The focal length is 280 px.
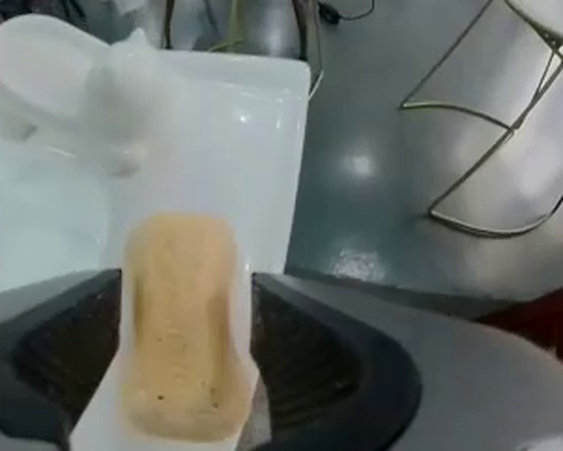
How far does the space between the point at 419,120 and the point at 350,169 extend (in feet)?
1.070

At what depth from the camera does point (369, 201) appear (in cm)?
73.9

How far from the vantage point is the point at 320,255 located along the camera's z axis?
2.224ft

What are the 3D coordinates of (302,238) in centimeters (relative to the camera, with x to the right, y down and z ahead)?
(4.7, 3.0, 68.6)

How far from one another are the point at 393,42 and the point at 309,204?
851 mm

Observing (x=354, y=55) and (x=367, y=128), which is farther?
(x=354, y=55)

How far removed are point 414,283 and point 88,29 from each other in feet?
5.445

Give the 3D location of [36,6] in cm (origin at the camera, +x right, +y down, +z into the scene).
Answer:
(-158.5, -140.3, 100.8)

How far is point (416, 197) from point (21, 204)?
833 mm

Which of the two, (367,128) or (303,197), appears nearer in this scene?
(303,197)

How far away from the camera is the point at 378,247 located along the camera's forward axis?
2.300 feet

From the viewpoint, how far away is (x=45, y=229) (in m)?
0.250

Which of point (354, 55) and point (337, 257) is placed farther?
point (354, 55)

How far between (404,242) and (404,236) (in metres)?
0.014

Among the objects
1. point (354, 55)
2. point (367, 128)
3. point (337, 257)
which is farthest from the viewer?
point (354, 55)

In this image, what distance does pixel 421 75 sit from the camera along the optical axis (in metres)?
0.959

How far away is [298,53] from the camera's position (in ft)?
3.119

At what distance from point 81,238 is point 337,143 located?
0.697m

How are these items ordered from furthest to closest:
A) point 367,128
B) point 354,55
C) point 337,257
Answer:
point 354,55 → point 367,128 → point 337,257

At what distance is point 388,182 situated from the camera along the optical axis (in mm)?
765

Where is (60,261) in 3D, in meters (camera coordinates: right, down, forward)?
(-0.223, 0.053, 0.245)

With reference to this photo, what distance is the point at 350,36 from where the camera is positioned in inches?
39.55

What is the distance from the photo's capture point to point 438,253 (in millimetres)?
713
